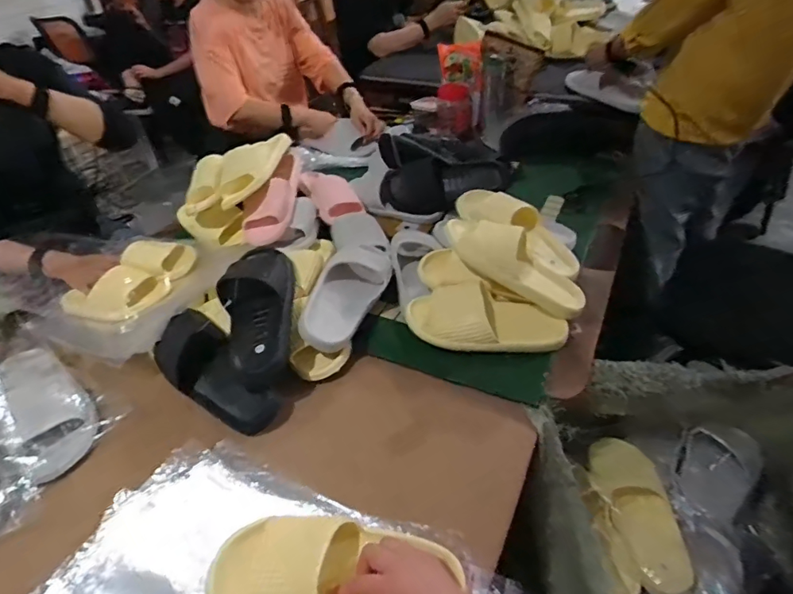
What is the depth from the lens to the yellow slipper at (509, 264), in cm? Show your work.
Edge pixels: (450, 229), (584, 304)
Actual size across the view ≈ 25.6 cm
Apparent size = sqrt((584 - 450)^2 + (304 - 229)^2) = 154 px
Focal length ≈ 480 px
Depth = focal length * actual size / apparent size = 480 * 25.6 / 154 = 79.8 cm
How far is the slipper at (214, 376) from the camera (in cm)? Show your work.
Edge pixels: (164, 329), (271, 423)
Actual size across the view ≈ 21.7 cm
Apparent size = sqrt((271 - 164)^2 + (423 - 329)^2) = 142 px
Depth = focal length * actual size / apparent size = 480 * 21.7 / 142 = 73.4 cm
